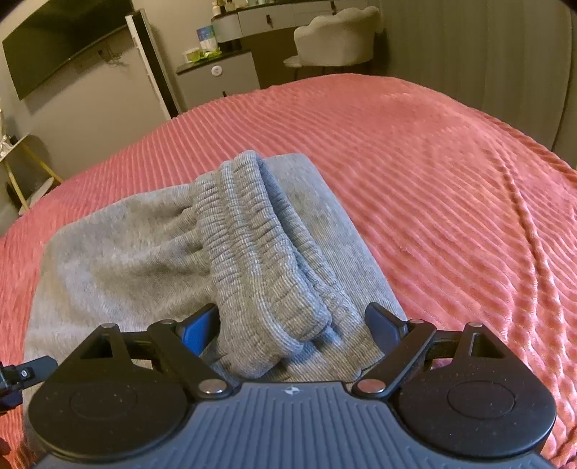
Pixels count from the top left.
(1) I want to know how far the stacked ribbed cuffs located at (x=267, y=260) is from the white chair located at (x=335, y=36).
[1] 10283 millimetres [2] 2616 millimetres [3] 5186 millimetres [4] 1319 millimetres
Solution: [4] 1319 millimetres
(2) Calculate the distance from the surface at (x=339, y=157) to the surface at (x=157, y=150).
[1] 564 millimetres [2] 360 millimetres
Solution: [2] 360 millimetres
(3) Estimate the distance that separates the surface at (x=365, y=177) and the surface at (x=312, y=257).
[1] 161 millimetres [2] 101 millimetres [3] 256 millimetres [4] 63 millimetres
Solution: [1] 161 millimetres
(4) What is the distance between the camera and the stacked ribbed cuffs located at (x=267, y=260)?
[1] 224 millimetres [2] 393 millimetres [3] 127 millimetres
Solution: [3] 127 millimetres
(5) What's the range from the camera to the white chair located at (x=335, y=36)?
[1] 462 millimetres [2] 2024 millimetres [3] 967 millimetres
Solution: [3] 967 millimetres
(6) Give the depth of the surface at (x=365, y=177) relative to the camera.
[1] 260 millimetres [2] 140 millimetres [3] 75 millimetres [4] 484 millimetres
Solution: [1] 260 millimetres
